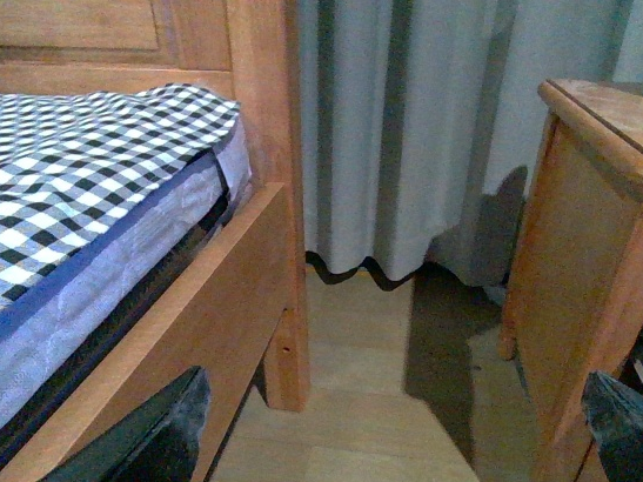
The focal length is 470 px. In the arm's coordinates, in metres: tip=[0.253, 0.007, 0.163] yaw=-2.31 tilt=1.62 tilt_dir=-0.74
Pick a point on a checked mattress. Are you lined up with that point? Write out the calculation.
Checked mattress: pixel (69, 175)
Where the gripper would land if it went straight down: below the picture
Error right in the picture ~ -0.182 m
Error up in the picture ~ 0.204 m
Picture right, in the arm's axes = (cos(yaw), sin(yaw)) = (cos(-2.31), sin(-2.31)) = (-0.674, -0.739)
Picture up, in the arm's axes = (-sin(yaw), cos(yaw)) = (0.739, -0.674)
Move = error right * picture right + error up * picture up = -0.182 * (-0.674, -0.739) + 0.204 * (0.739, -0.674) = (0.273, -0.003) m
Target = tip + move = (0.253, 0.007) + (0.273, -0.003) = (0.526, 0.004) m
Distance to move = sqrt(0.273**2 + (-0.003)**2) = 0.273 m
Lined up (within 0.02 m)? 0.273 >= 0.02, so no
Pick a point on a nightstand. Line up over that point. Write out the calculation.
Nightstand: pixel (598, 234)
Where the gripper would land if it went straight down: below the picture
Error right in the picture ~ 0.230 m
Error up in the picture ~ 0.340 m
Picture right, in the arm's axes = (cos(yaw), sin(yaw)) = (cos(-2.31), sin(-2.31)) = (-0.674, -0.739)
Picture up, in the arm's axes = (-sin(yaw), cos(yaw)) = (0.739, -0.674)
Move = error right * picture right + error up * picture up = 0.230 * (-0.674, -0.739) + 0.340 * (0.739, -0.674) = (0.096, -0.399) m
Target = tip + move = (0.253, 0.007) + (0.096, -0.399) = (0.349, -0.392) m
Distance to move = sqrt(0.096**2 + (-0.399)**2) = 0.410 m
Already lined up (within 0.02 m)? 0.410 >= 0.02, so no
